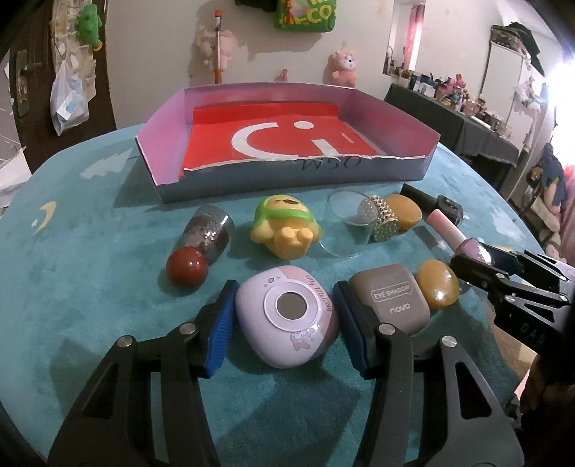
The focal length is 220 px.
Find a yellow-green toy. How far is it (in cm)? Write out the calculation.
Location: (284, 224)
Endpoints: (271, 251), (300, 202)
Apparent span = sqrt((300 - 271)^2 + (251 - 202)^2) = 57 px
Real span: about 3.6 cm
Depth = focal length * real span / apparent span = 220 * 3.6 / 57 = 13.9 cm
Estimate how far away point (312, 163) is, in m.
0.18
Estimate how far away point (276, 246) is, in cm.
13.7
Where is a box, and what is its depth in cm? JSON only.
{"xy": [216, 140], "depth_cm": 28.1}
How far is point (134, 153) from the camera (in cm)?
25.7
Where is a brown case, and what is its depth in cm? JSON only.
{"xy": [390, 289], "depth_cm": 11.8}
